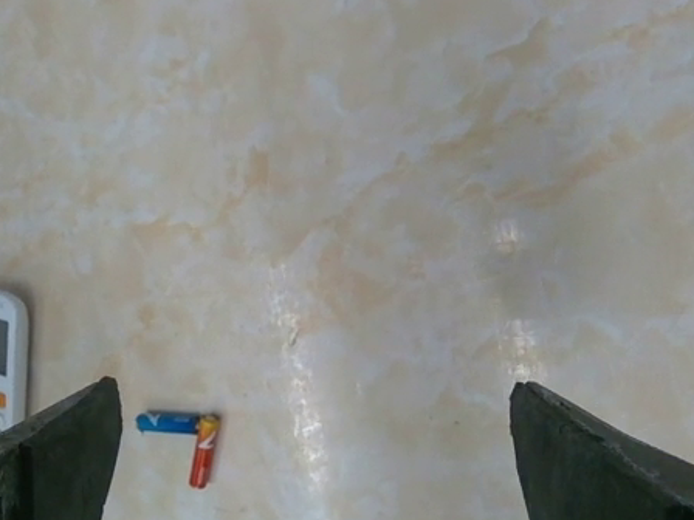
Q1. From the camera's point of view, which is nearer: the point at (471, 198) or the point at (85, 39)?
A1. It looks like the point at (471, 198) is nearer.

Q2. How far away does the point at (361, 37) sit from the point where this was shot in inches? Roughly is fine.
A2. Looks like 12 inches.

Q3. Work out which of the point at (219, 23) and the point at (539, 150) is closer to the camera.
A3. The point at (539, 150), by the look of it.

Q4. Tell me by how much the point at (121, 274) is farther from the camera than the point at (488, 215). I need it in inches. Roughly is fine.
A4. By about 4 inches.

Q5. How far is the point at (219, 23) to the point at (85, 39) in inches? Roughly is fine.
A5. Just about 4 inches.

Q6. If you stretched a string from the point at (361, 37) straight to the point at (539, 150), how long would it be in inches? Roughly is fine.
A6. Roughly 4 inches in a straight line.

